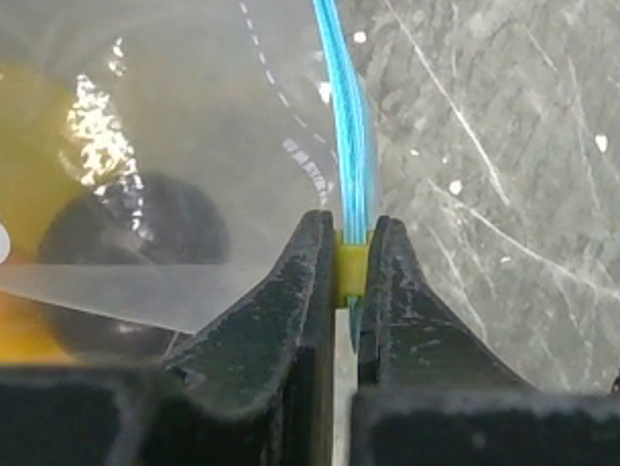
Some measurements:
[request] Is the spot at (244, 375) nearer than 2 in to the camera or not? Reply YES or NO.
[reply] NO
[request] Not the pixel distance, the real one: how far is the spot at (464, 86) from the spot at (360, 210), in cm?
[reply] roughly 31 cm
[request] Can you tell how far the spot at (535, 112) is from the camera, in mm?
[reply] roughly 446 mm
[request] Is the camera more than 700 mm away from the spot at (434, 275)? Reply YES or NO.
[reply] NO
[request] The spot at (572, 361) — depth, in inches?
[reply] roughly 17 in
